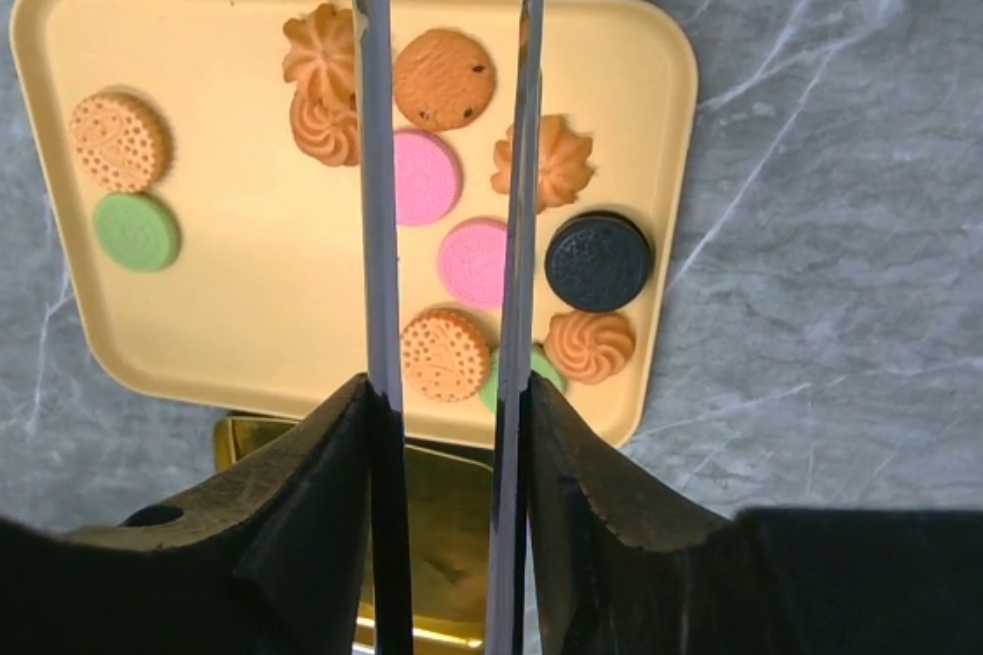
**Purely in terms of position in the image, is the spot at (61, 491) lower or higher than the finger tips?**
lower

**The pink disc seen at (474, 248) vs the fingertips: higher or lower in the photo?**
higher

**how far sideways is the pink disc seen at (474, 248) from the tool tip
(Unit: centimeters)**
0.4 cm right

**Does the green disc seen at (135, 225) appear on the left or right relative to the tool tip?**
left

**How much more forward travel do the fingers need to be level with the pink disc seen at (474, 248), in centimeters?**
about 14.2 cm

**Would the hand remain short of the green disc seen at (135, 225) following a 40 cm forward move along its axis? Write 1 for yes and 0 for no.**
0

